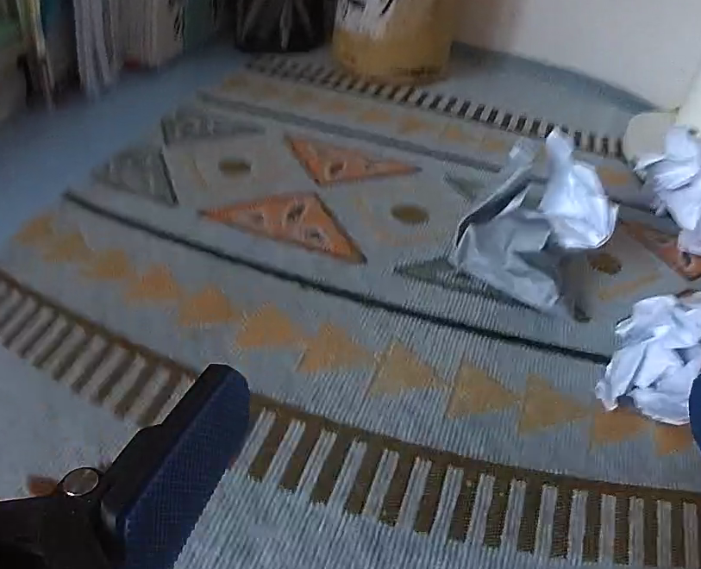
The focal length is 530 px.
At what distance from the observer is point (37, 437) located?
0.499ft

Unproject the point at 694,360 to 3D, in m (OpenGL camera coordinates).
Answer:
(0.112, -0.029, -0.148)

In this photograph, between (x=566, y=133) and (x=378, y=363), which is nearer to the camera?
(x=378, y=363)

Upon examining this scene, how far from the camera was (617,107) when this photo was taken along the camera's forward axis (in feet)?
1.222

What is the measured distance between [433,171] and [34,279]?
0.693 ft

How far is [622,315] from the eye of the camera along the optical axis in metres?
0.210

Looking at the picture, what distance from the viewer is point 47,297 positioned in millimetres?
195

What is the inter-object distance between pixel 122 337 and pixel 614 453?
18.0 cm

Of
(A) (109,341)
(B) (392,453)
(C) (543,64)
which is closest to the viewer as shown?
(B) (392,453)

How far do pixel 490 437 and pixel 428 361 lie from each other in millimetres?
37

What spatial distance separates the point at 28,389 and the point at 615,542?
202mm

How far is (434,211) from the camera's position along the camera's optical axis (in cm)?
25.6

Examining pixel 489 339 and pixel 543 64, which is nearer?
pixel 489 339

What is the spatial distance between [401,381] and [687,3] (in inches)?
14.61

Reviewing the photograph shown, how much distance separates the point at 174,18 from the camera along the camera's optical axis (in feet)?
1.156

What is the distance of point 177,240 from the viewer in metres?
0.227

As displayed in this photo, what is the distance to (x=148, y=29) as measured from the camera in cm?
33.9

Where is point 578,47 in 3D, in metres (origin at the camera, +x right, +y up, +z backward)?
(0.182, 0.193, -0.373)

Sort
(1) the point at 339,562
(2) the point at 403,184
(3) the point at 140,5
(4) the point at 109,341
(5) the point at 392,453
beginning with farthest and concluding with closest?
(3) the point at 140,5 > (2) the point at 403,184 > (4) the point at 109,341 > (5) the point at 392,453 > (1) the point at 339,562

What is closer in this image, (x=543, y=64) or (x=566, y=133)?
(x=566, y=133)

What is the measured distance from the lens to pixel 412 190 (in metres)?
0.269

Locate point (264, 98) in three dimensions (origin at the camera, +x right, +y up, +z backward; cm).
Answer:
(-6.1, 12.0, -33.4)

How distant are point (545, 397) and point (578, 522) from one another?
0.164 ft
